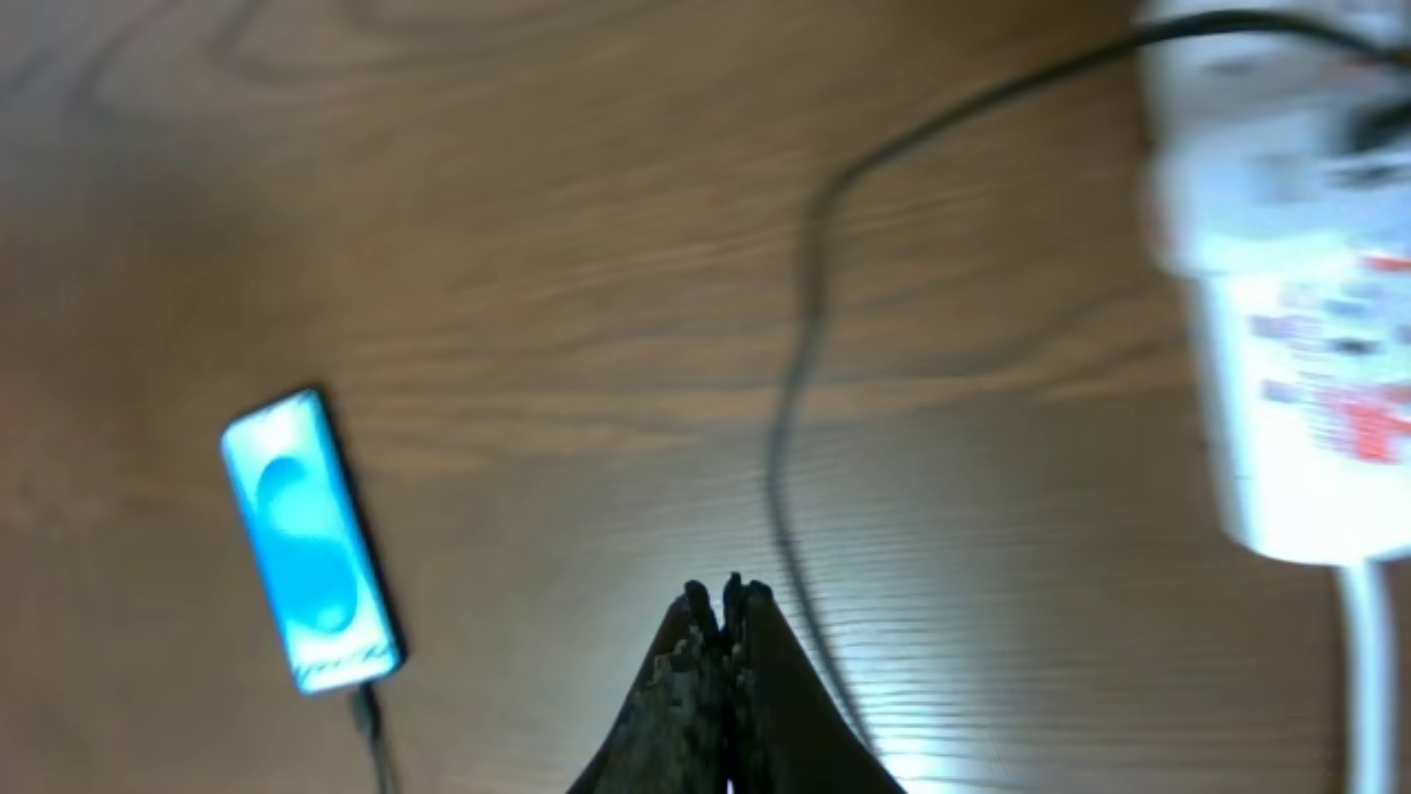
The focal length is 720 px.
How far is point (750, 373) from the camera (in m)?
0.317
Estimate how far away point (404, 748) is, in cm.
38.5
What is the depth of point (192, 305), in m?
0.408
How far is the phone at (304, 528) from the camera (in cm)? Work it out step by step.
Real size: about 15.5 cm
Edge pixels: (266, 406), (353, 682)
Size in pixels = sqrt((353 - 266)^2 + (682 - 406)^2) = 289 px
Depth = focal length * real size / size in pixels = 720 * 15.5 / 289 = 38.6 cm
